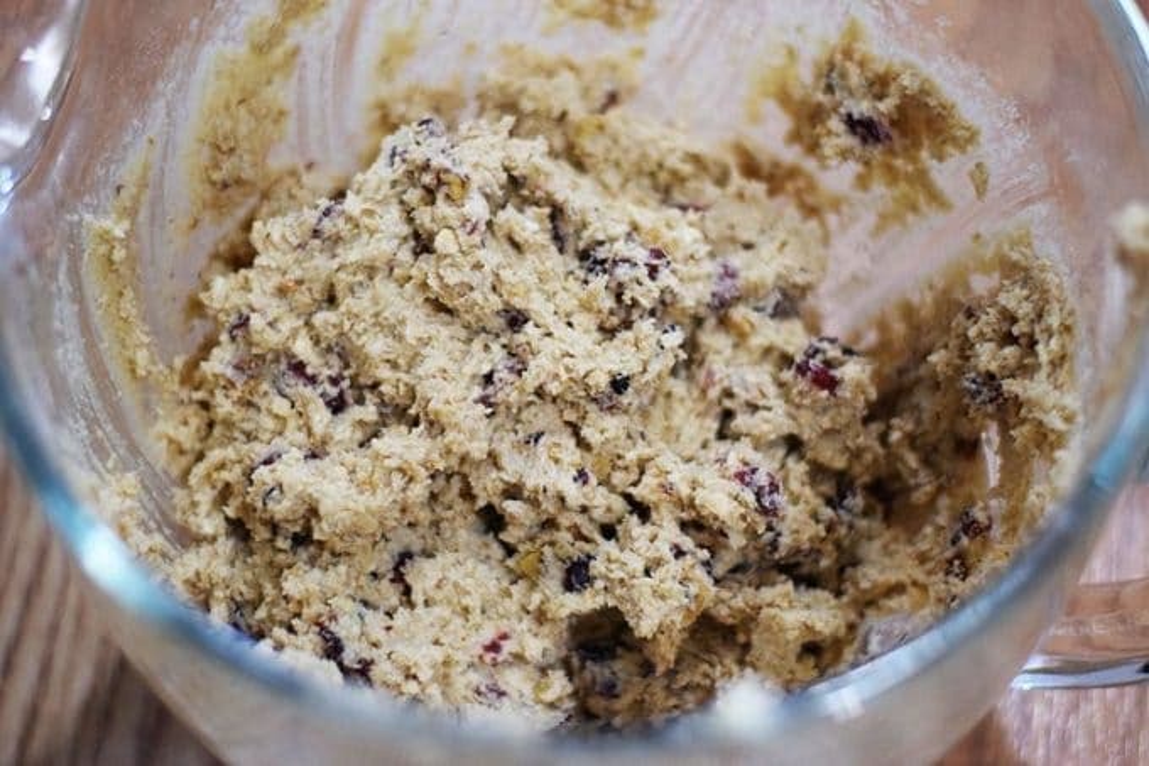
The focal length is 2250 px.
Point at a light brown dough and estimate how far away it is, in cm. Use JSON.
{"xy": [593, 420], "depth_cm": 42.2}
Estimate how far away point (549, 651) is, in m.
0.418
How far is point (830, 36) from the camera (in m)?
0.456
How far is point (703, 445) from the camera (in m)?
0.433
